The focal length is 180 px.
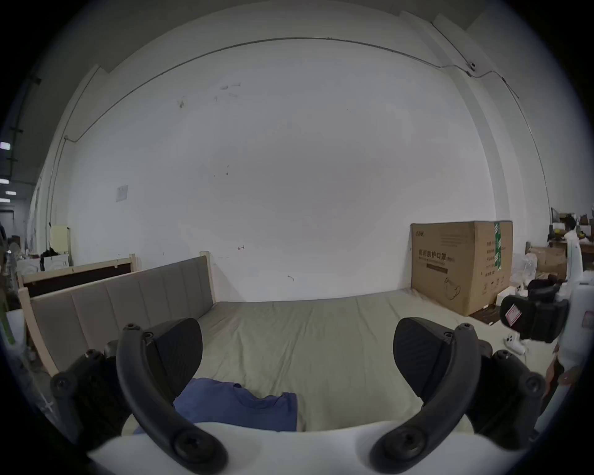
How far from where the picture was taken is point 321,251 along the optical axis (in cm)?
116.3

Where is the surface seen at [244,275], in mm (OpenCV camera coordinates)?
(-364, 259, 1173)

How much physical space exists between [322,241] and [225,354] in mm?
869

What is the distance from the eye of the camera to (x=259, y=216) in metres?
1.159

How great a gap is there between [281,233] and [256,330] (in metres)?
0.631

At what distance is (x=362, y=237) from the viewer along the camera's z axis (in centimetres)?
115.8

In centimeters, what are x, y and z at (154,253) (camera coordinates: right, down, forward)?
(-120.9, 12.7, 117.1)

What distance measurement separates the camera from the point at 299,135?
44.69 inches

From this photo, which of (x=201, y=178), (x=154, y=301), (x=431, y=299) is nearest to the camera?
(x=154, y=301)

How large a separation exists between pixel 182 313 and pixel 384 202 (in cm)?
145.1

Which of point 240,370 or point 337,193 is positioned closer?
point 240,370

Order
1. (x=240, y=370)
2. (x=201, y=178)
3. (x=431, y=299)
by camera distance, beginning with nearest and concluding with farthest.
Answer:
1. (x=240, y=370)
2. (x=431, y=299)
3. (x=201, y=178)

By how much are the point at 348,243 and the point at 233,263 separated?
0.806 m

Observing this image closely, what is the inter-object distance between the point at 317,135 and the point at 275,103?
46.2 cm

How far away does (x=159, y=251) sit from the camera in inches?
46.07

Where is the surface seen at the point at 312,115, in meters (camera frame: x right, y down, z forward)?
(0.116, -0.932, 1.125)

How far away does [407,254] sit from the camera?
1.156 metres

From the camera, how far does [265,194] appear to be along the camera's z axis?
3.787 feet

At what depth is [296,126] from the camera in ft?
3.715

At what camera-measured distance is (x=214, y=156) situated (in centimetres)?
114.6

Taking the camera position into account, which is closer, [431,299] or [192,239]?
[431,299]

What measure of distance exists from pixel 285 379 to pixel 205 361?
31.7 centimetres

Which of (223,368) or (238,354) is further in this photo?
(238,354)
